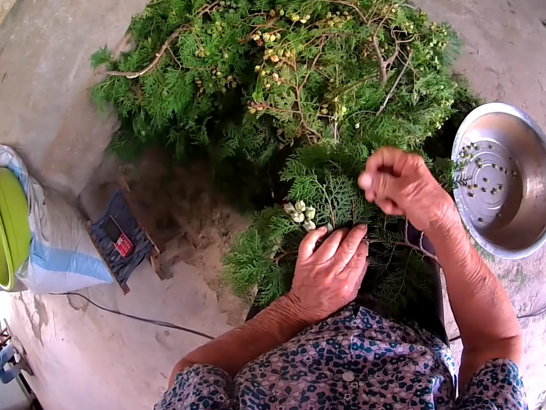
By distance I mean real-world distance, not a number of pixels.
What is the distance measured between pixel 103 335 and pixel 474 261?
4.710 ft

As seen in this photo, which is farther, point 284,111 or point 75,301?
point 75,301

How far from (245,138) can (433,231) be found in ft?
1.86

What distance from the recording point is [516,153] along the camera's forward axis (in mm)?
581

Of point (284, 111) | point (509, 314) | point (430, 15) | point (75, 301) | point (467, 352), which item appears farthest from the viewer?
point (75, 301)

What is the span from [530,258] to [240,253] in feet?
3.31

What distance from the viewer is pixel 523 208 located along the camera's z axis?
565 mm

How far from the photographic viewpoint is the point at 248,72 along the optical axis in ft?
1.78

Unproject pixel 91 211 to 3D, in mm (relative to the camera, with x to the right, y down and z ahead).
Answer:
(-810, 31, 957)

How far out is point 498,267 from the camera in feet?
2.03

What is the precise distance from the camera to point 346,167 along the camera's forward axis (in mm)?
345

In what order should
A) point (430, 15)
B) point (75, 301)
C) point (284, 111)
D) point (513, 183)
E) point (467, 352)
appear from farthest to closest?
point (75, 301)
point (430, 15)
point (513, 183)
point (284, 111)
point (467, 352)

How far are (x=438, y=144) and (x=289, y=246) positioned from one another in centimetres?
58.3

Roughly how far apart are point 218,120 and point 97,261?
0.74 m

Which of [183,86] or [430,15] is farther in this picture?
[430,15]

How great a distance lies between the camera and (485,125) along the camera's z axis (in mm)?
616

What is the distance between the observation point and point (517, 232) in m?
0.53

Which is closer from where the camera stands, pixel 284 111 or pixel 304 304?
pixel 304 304

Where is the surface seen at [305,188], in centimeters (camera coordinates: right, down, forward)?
(4.2, -2.1, 33.0)

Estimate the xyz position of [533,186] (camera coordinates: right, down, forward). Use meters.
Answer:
(0.867, -0.058, 0.545)

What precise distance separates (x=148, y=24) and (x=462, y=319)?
1.08 m

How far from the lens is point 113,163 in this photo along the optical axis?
972 mm

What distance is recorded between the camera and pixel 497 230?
594 mm
